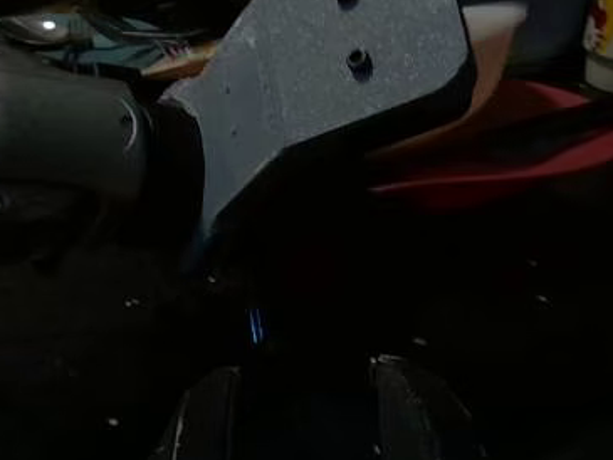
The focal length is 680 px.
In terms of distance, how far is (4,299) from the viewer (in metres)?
0.269

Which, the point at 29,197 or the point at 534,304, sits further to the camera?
the point at 534,304

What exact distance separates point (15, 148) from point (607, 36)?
453mm

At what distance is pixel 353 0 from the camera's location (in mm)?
185

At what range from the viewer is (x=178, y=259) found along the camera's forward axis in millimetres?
245

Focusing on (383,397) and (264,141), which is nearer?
(383,397)

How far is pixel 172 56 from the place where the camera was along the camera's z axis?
50.2cm

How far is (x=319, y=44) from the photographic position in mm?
189

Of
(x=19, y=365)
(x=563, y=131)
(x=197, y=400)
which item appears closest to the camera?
(x=197, y=400)

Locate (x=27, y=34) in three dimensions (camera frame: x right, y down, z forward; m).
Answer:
(-0.216, -0.152, 0.519)

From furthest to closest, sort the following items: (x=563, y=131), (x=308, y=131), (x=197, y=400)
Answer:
(x=563, y=131) > (x=308, y=131) > (x=197, y=400)

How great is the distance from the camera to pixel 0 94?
0.609 ft

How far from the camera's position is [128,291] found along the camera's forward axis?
0.279 m

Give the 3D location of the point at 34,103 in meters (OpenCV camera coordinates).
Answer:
(-0.078, -0.037, 0.191)

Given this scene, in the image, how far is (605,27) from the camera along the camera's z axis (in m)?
0.511

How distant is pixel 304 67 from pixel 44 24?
41.9 centimetres

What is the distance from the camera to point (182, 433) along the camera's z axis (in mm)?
82

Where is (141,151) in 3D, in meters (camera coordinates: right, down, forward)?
(-0.052, -0.025, 0.210)

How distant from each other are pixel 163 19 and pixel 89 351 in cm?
37.4

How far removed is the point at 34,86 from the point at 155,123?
0.039 m

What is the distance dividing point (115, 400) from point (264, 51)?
0.408 feet

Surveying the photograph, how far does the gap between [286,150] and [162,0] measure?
15.56 inches
